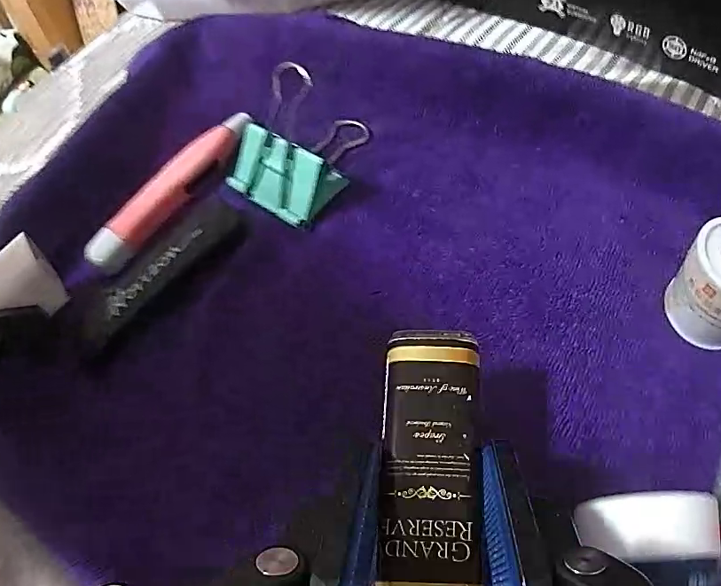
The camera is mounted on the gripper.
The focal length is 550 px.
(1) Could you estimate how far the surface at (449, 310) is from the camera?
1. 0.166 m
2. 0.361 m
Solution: 1
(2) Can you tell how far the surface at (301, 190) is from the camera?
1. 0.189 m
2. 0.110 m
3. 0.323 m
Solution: 1
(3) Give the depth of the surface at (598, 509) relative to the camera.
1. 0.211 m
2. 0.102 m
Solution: 2
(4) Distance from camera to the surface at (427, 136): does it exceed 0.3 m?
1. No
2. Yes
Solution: 1
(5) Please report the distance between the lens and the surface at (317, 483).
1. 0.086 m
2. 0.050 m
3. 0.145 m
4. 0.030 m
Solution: 3
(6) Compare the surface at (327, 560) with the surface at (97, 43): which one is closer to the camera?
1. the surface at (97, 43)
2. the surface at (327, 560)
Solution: 2
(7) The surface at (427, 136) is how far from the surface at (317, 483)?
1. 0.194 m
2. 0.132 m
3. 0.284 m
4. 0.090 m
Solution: 2
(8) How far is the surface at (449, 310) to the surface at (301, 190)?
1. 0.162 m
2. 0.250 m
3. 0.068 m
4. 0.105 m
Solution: 3
